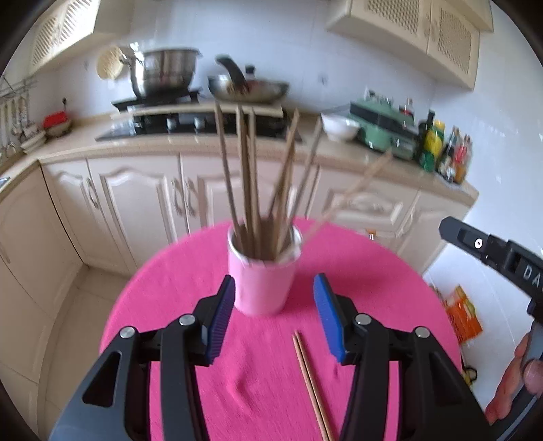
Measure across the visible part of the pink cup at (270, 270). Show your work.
Real size ~ 7.2 cm
Edge pixels: (229, 272), (295, 270)
Size in the image = sqrt((295 - 229)**2 + (272 - 270)**2) = 66 px
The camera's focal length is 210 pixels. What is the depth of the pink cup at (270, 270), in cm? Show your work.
Depth = focal length * real size / size in the image = 210 * 7.2 / 66 = 22.9 cm
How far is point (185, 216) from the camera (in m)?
0.680
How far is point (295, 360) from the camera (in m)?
0.219
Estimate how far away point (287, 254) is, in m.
0.230
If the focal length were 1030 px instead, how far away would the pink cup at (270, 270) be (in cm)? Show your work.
Depth = focal length * real size / size in the image = 1030 * 7.2 / 66 = 112.4 cm
